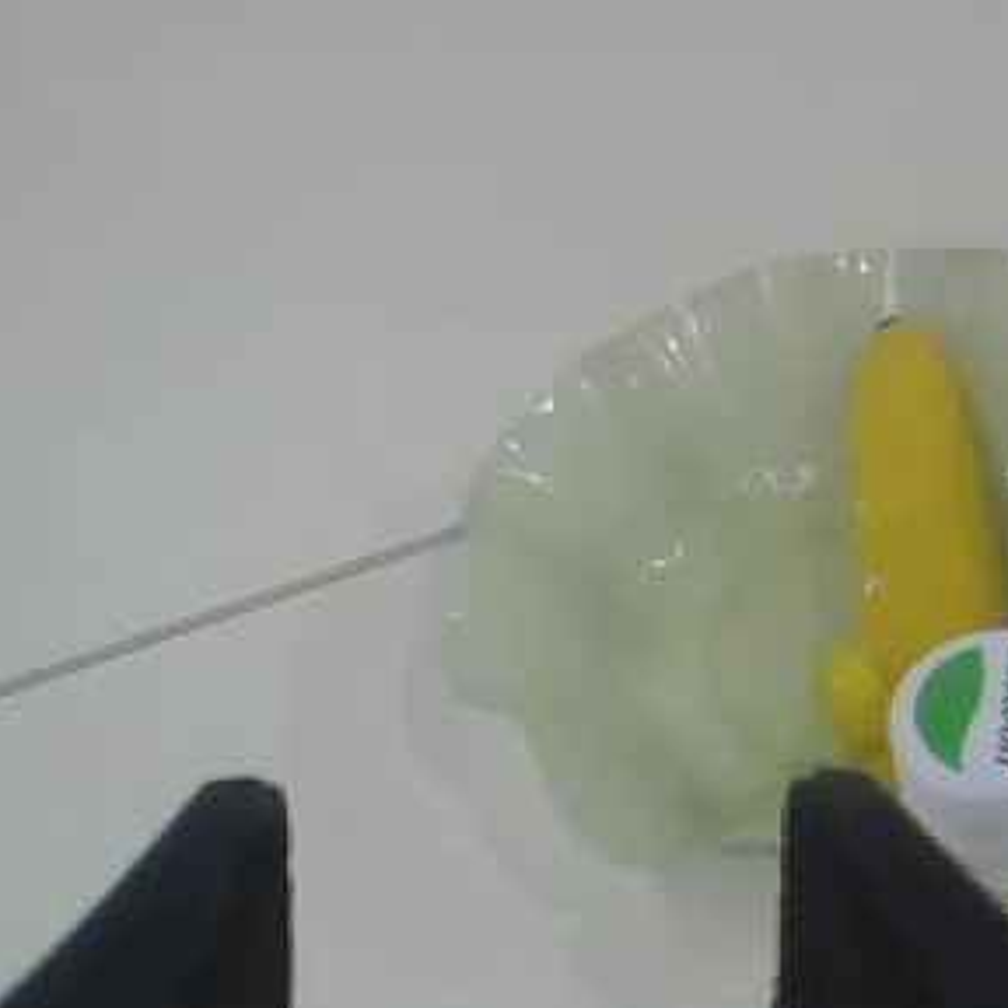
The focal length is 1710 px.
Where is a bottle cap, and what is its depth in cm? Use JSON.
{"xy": [1006, 719], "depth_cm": 24.7}
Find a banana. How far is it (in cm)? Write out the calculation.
Pixel: (929, 537)
Opposite edges: (857, 548), (1003, 563)
Apparent span = sqrt((1003 - 857)^2 + (563 - 548)^2) = 147 px
True span: about 3.8 cm
Depth = focal length * true span / apparent span = 1710 * 3.8 / 147 = 44.2 cm
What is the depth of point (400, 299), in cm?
68.2
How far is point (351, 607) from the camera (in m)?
0.564
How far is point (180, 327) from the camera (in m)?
0.713
